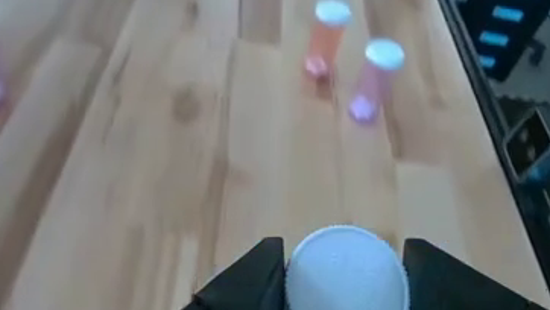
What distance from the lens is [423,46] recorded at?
0.495 meters

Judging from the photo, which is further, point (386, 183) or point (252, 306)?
point (386, 183)

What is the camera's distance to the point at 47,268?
27.6 centimetres

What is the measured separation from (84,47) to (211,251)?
20.6 centimetres

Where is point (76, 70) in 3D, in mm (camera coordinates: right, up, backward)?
(-147, 62, -379)

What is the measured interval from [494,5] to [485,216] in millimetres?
490

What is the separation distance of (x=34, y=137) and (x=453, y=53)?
0.387 m

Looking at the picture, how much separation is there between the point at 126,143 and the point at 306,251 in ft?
0.863

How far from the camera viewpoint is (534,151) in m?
0.347

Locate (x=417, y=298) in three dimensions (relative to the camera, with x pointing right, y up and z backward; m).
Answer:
(0.027, -0.028, -0.092)

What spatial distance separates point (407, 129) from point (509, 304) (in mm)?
338

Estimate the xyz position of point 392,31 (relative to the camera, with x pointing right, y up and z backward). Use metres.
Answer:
(0.121, 0.127, -0.504)

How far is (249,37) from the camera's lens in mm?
449

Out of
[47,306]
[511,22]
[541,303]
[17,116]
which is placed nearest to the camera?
[47,306]

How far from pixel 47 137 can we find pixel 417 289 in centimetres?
30.1

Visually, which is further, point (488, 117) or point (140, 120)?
point (488, 117)

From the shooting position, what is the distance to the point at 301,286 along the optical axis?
9.8 centimetres

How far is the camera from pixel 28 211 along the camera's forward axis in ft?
0.973

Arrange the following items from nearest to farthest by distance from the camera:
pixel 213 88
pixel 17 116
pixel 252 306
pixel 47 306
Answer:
pixel 252 306, pixel 47 306, pixel 17 116, pixel 213 88

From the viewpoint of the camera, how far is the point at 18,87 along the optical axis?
35.9 cm

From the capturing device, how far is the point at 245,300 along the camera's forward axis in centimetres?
7.3

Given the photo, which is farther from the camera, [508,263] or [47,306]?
[508,263]

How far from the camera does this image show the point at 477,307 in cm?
7.0
